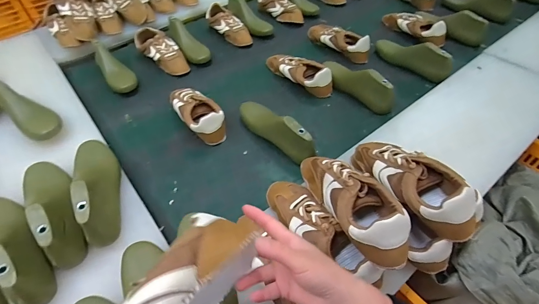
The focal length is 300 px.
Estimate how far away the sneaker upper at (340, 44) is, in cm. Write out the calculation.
Opposite edges: (307, 33), (369, 50)
Real span ≈ 21.5 cm
Apparent span = √((369 - 307)² + (50 - 33)²) = 64 px
Distance from the camera = focal length · real span / apparent span = 300 · 21.5 / 64 = 100.8 cm
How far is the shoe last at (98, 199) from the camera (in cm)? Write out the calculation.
Opposite edges: (96, 140), (95, 246)
Real span ≈ 20.2 cm
Apparent span = √((96 - 95)² + (246 - 140)²) = 106 px
Distance from the camera = focal length · real span / apparent span = 300 · 20.2 / 106 = 57.2 cm
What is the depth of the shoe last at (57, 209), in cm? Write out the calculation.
Opposite edges: (39, 162), (66, 269)
Real span ≈ 19.4 cm
Apparent span = √((66 - 39)² + (269 - 162)²) = 110 px
Distance from the camera = focal length · real span / apparent span = 300 · 19.4 / 110 = 52.9 cm
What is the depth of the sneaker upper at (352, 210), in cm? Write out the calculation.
Opposite edges: (315, 156), (403, 266)
Real span ≈ 22.2 cm
Apparent span = √((403 - 315)² + (266 - 156)²) = 141 px
Distance from the camera = focal length · real span / apparent span = 300 · 22.2 / 141 = 47.2 cm
